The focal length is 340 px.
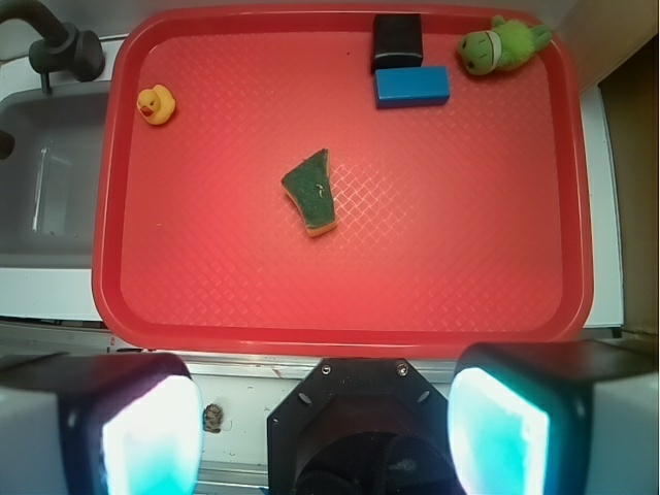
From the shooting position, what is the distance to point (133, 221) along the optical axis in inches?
11.60

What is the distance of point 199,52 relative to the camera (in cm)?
30.6

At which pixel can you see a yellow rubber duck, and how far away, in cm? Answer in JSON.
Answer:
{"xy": [155, 103], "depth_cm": 28.3}

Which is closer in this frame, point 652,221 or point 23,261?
point 652,221

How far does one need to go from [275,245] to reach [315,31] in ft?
0.66

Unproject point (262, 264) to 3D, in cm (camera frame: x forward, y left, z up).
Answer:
(28.5, 4.3, -1.0)

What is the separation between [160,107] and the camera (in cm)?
28.9

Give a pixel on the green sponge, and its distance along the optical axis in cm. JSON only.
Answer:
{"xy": [314, 191], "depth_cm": 25.6}

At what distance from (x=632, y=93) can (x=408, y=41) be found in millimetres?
198

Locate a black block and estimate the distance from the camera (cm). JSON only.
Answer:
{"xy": [397, 41], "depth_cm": 27.4}

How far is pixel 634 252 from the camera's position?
265 mm

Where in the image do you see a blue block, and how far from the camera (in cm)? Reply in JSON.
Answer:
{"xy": [413, 87], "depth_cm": 27.7}

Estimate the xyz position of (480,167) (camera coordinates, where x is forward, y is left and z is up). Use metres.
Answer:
(0.283, -0.141, 0.072)

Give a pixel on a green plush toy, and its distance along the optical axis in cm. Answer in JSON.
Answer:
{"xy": [502, 45], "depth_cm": 26.2}

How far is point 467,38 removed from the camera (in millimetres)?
271

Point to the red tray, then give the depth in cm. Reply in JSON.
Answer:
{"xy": [341, 320], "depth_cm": 27.8}

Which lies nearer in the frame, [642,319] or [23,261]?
[642,319]

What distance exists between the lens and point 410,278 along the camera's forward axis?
10.93 inches

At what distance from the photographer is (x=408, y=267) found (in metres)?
0.28

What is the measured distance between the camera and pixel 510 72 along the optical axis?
0.29 metres

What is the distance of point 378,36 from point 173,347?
0.31m

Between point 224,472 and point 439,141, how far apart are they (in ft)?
1.09
